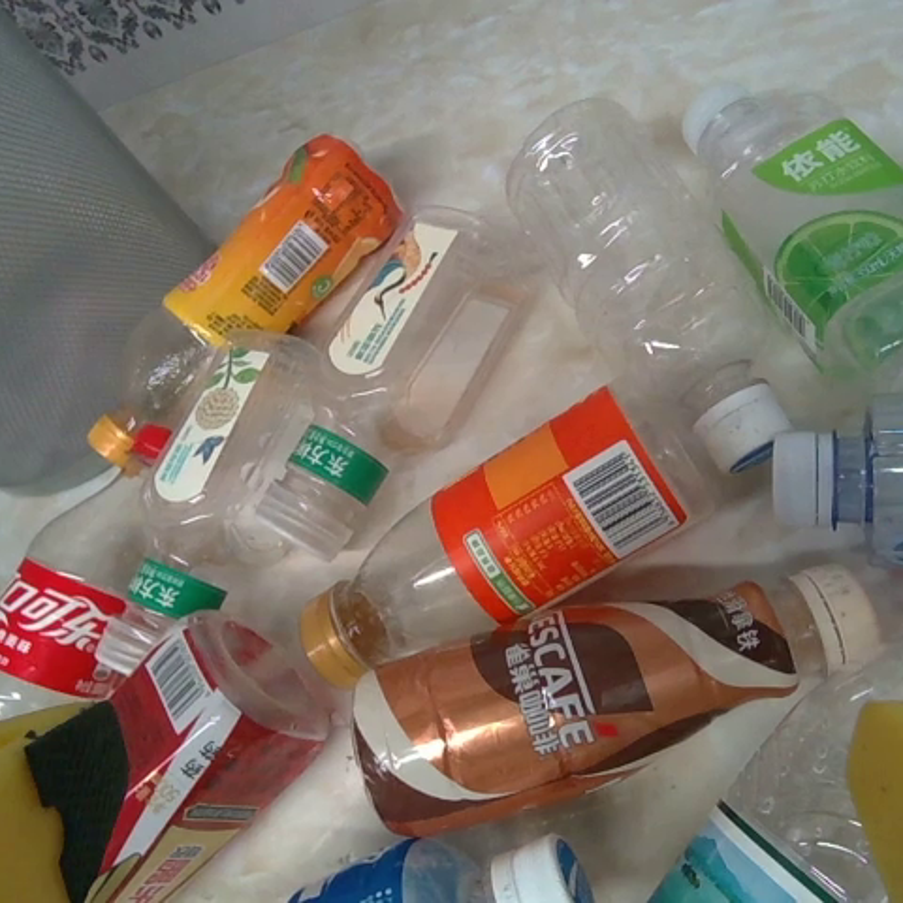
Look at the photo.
Question: Tell me the move, in the camera's own directions (left/right, up/down, forward/back), that brings the red cola bottle seen at 40,629 to where the orange-label bottle seen at 548,518 is.
Answer: right by 0.212 m, up by 0.054 m, back by 0.072 m

Question: Getting the brown coffee bottle seen at 595,706 to the green lime bottle seen at 839,226 means moving it which way on screen, right or left?
Answer: right

Question: Which way does the green lime bottle seen at 839,226 have to go in the picture to reach the brown coffee bottle seen at 595,706? Up or down?
Answer: down

Question: depth check: moving the brown coffee bottle seen at 595,706 to the red cola bottle seen at 40,629, does it go closer to the camera or farther from it?
Answer: farther

Question: In the direction the gripper is pointing, would moving 0.081 m take the fingertips beyond the green lime bottle seen at 839,226?
Answer: no

